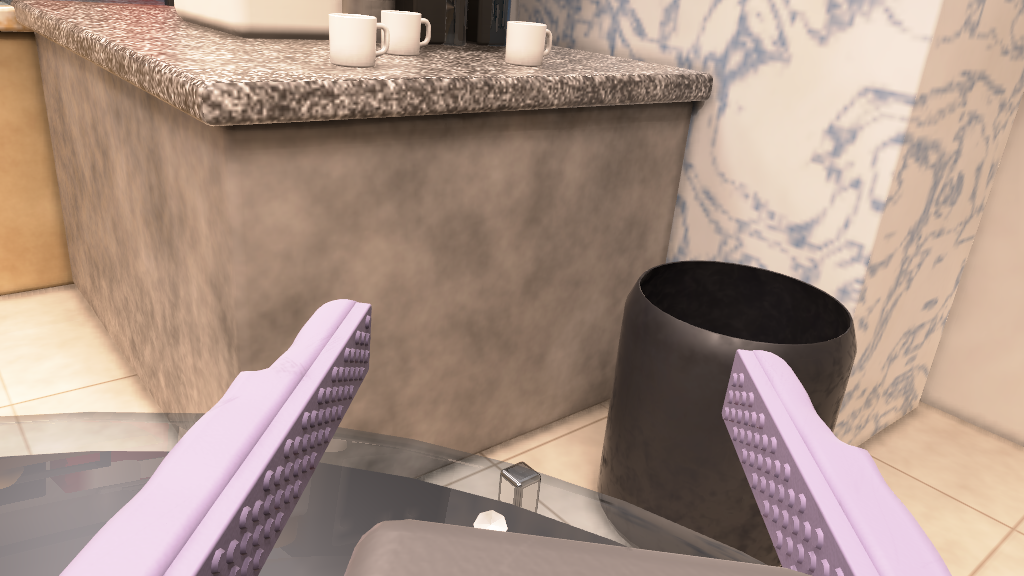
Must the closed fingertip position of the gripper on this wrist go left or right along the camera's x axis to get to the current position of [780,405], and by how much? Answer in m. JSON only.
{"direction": "right", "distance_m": 0.042}

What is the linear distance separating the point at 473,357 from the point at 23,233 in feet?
5.698

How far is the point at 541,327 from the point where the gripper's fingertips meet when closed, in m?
1.721

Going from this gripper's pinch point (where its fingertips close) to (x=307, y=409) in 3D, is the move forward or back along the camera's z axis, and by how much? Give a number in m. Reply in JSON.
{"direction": "back", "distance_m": 0.044}

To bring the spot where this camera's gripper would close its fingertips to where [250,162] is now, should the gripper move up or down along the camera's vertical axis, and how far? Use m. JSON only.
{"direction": "up", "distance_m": 0.227}

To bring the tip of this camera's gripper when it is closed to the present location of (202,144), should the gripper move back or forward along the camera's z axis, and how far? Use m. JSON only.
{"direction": "forward", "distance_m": 1.144}

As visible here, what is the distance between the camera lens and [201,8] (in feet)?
5.977

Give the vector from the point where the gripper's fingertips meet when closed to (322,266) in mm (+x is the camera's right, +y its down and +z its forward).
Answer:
(-368, -57, 1246)

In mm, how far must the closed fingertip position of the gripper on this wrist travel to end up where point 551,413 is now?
1901

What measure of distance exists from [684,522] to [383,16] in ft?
4.152

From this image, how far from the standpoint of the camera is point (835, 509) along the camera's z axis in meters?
0.111

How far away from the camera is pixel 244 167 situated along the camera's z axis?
1.251 meters

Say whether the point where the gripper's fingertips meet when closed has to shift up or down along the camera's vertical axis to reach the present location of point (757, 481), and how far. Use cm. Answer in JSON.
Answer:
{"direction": "down", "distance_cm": 2.0}

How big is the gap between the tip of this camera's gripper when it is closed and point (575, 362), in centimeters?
187.6

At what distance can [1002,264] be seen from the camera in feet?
6.958

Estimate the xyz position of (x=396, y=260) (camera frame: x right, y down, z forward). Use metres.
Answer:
(-0.236, -0.056, 1.521)

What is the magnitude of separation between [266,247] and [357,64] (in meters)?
0.390

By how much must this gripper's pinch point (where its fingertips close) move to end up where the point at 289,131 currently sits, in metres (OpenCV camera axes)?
(-0.390, -0.285, 1.112)

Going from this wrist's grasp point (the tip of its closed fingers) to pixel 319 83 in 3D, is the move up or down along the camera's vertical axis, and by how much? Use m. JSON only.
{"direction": "up", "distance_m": 0.356}

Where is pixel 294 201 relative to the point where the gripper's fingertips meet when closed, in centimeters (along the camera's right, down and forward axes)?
(-39.7, -17.1, 116.3)
